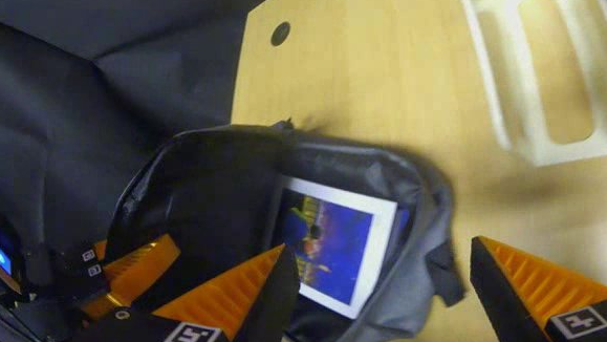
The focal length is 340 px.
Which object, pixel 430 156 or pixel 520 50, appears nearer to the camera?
pixel 520 50

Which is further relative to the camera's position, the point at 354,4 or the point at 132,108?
the point at 132,108

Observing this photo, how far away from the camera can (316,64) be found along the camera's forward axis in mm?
509

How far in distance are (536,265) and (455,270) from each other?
0.217 metres

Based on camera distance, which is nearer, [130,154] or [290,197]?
[290,197]

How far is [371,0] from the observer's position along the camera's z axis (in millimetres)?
438

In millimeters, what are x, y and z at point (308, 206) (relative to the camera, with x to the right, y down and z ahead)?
(6, 51, 430)

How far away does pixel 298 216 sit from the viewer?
442mm

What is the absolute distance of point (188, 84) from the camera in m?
0.865

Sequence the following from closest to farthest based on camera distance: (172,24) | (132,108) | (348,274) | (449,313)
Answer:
(449,313) → (348,274) → (172,24) → (132,108)

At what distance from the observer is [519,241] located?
259mm

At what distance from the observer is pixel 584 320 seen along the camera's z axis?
0.200 ft

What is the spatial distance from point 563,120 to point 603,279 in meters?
0.176

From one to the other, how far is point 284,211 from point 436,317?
0.250 metres

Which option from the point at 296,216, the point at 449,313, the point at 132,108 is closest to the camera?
the point at 449,313

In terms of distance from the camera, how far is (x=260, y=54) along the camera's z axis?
0.639 meters

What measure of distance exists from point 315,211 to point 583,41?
1.229 ft

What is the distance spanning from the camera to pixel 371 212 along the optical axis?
0.359 m

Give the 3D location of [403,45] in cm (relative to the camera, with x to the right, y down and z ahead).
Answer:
(12.5, -18.1, 38.8)

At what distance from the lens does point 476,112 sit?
1.008 ft

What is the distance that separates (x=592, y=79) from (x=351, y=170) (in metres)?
0.283

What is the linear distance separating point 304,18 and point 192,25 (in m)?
0.332

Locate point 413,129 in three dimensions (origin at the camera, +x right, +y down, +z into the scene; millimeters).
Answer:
(125, -52, 365)
